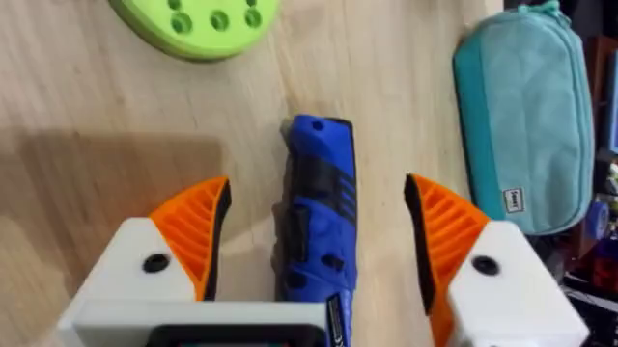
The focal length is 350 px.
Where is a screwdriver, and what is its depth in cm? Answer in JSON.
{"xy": [316, 207], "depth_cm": 21.1}
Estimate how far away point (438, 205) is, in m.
0.174
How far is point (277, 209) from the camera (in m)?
0.233
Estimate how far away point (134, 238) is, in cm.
15.7
